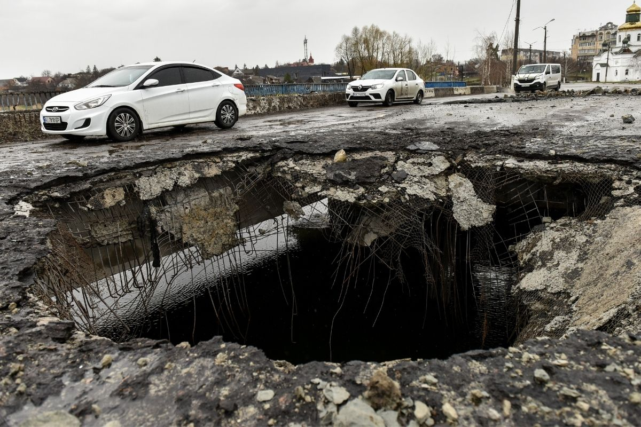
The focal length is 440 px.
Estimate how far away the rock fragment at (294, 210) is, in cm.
556.6
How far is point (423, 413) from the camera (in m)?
1.637
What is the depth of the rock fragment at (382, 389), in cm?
169.7
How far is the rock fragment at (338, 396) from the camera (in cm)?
173.1
